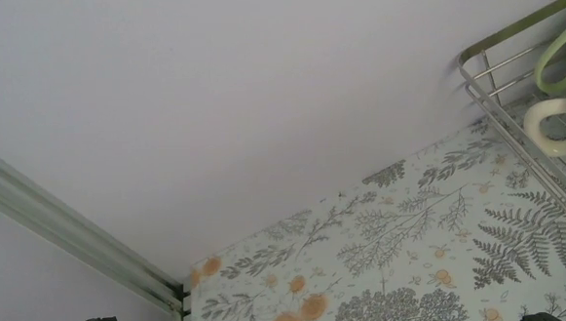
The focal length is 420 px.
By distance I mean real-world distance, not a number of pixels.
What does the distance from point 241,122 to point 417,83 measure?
19.6cm

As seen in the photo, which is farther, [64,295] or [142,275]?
[142,275]

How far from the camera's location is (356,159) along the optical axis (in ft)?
1.687

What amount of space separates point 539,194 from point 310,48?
0.893 ft

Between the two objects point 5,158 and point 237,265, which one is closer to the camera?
point 5,158

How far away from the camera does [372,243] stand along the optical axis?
1.533 ft

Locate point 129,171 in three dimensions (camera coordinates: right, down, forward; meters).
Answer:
(-0.167, 0.012, 0.471)

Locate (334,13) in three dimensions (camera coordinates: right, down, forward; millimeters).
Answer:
(48, -136, 396)

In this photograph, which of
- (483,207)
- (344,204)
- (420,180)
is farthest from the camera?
(344,204)

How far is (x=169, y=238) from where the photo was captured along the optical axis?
1.798 feet

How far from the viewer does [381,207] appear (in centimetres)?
49.4

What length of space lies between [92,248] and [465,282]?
0.413 meters

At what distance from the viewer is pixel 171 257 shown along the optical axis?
571mm

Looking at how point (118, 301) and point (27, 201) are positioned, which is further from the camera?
point (118, 301)

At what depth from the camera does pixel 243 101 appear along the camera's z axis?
0.439 meters

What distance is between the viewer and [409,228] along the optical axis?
45.6cm

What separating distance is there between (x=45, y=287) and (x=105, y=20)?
269 millimetres

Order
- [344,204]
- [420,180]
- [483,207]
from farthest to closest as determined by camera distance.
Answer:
[344,204], [420,180], [483,207]

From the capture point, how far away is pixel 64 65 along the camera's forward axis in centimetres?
38.7

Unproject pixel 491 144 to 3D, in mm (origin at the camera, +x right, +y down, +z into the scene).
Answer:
(242, -18, 475)

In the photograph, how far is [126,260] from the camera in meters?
0.536

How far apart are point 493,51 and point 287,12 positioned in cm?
22.6

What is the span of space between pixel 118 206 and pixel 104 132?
0.105 metres
